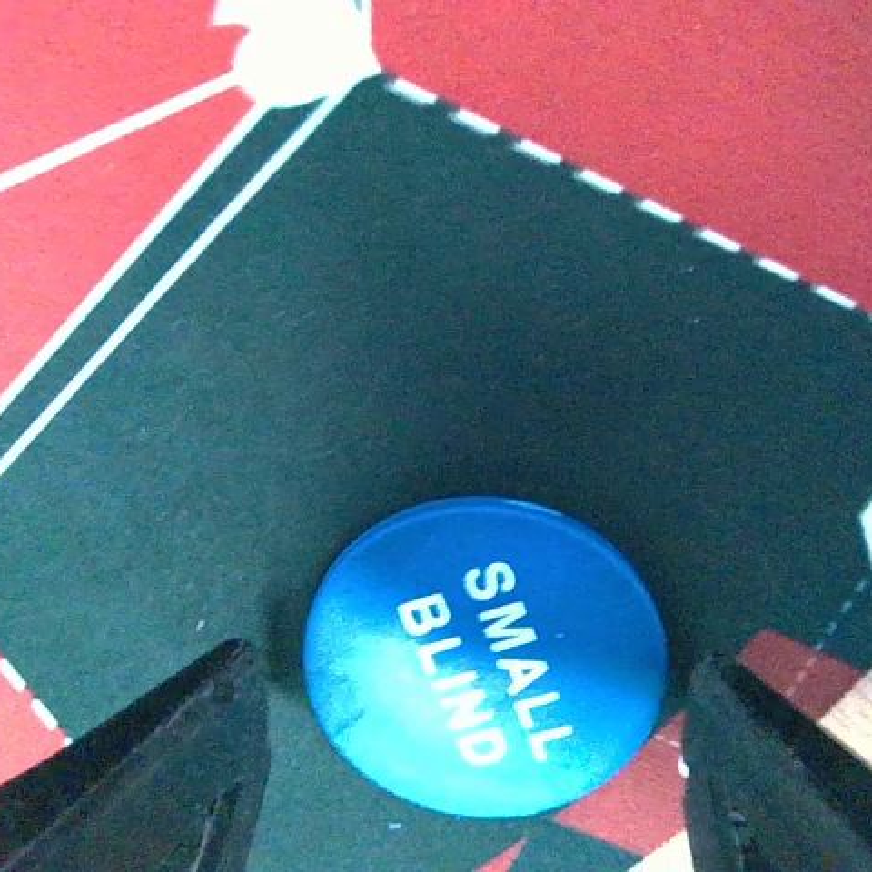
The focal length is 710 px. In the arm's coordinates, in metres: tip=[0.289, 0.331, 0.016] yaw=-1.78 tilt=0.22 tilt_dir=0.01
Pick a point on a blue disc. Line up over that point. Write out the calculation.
Blue disc: at (487, 649)
Where the gripper would land: (484, 674)
Offset right in the image ≈ 0.000 m
Offset up in the image ≈ 0.005 m
Image right, in the arm's axes = (cos(yaw), sin(yaw)) = (cos(-1.78), sin(-1.78)) = (-0.208, -0.978)
Image up, in the arm's axes = (-sin(yaw), cos(yaw)) = (0.978, -0.208)
Move = offset right × image right + offset up × image up = 0.000 × (-0.208, -0.978) + 0.005 × (0.978, -0.208) = (0.005, -0.001) m
Target = tip + move = (0.289, 0.331) + (0.005, -0.001) = (0.294, 0.330) m
Distance to move = √(0.005² + (-0.001)²) = 0.005 m
Lined up to begin with (within 0.02 m)? 0.005 < 0.02, so yes
